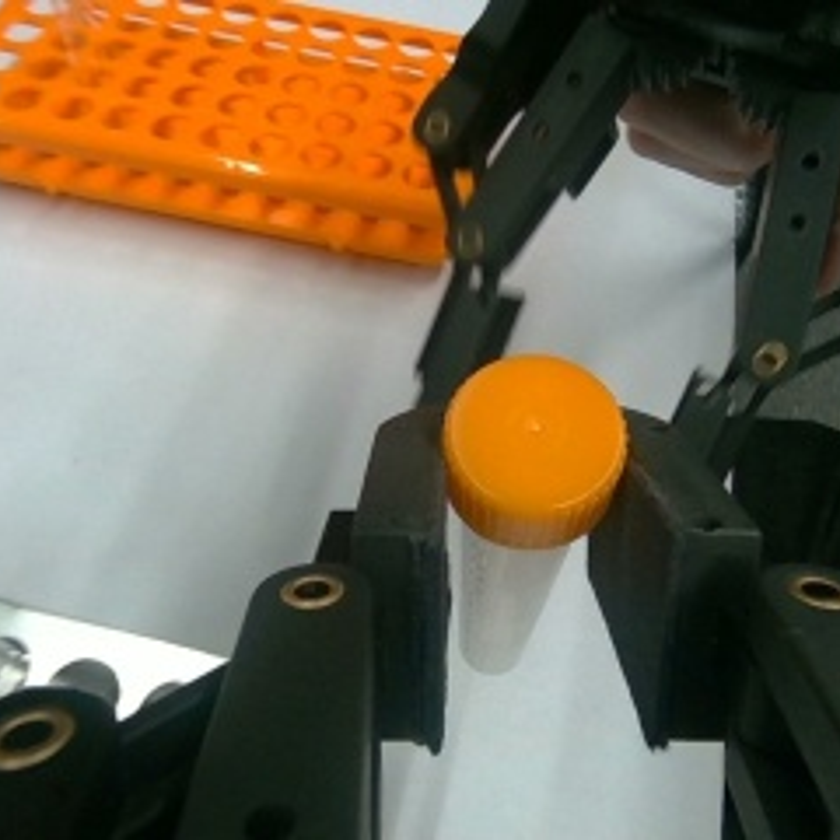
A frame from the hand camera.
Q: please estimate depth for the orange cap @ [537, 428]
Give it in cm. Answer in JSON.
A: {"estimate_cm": 9.5}
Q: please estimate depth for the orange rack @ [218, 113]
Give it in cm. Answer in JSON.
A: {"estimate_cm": 33.3}
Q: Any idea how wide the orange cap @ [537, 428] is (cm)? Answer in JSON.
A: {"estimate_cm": 2.2}
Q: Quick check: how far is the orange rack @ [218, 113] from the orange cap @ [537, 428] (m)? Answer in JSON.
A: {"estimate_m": 0.296}
